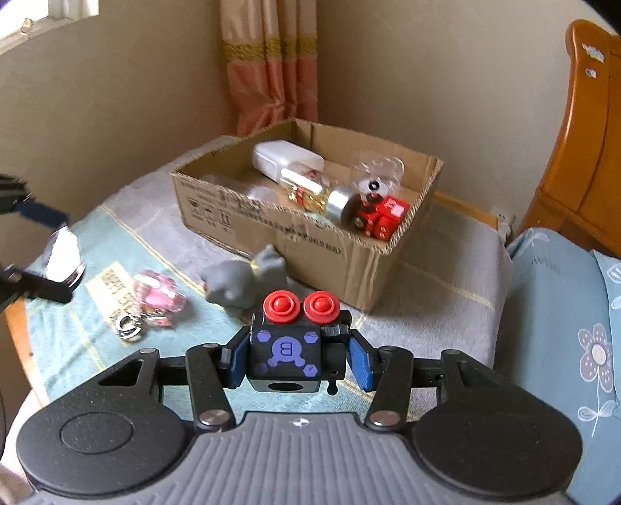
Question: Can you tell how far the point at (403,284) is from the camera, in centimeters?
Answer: About 28.8 cm.

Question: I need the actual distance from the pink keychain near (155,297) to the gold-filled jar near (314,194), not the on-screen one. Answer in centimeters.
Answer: About 19.7 cm.

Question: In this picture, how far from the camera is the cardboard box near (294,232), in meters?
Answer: About 0.243 m.

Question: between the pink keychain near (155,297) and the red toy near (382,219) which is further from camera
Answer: The red toy.

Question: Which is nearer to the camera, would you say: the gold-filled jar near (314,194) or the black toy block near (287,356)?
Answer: The black toy block.

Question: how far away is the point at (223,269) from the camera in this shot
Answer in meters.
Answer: About 0.246 m.

